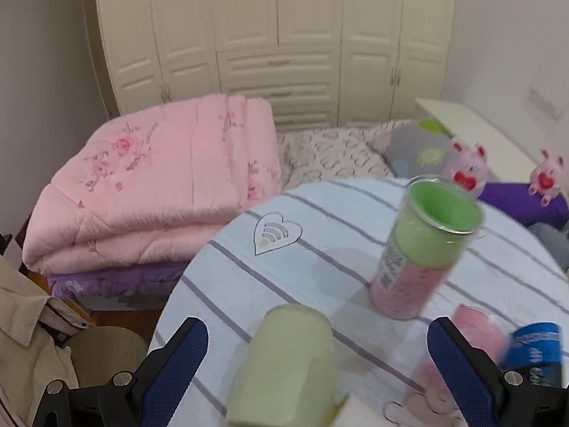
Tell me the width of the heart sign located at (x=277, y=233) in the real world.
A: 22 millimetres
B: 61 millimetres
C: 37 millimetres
B
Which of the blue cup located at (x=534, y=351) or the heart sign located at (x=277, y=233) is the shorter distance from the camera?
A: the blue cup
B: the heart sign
A
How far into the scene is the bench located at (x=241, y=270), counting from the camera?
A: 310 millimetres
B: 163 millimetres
A
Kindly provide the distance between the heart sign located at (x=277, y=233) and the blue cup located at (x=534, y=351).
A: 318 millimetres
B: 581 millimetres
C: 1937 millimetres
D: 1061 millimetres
A
